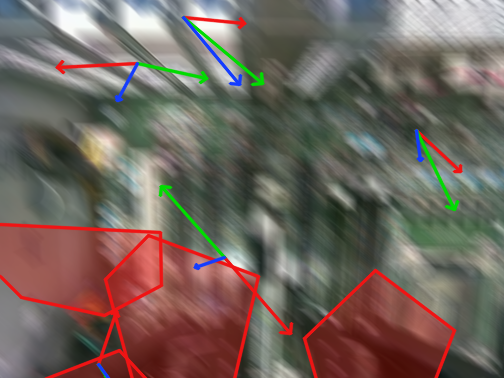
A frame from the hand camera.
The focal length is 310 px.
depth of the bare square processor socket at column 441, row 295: 21.1 centimeters
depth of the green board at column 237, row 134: 20.2 centimeters
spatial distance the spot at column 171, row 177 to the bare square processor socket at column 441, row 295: 20.0 centimeters
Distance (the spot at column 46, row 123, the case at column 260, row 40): 12.7 centimeters
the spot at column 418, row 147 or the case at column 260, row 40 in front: the case at column 260, row 40
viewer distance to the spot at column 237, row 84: 17.3 centimeters
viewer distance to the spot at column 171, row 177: 20.5 centimeters
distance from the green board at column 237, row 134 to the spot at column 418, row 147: 11.8 centimeters
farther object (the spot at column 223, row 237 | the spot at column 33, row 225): the spot at column 223, row 237
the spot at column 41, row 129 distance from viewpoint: 14.9 centimeters
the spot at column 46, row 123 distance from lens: 16.2 centimeters
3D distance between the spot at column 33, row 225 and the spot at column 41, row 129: 4.8 centimeters
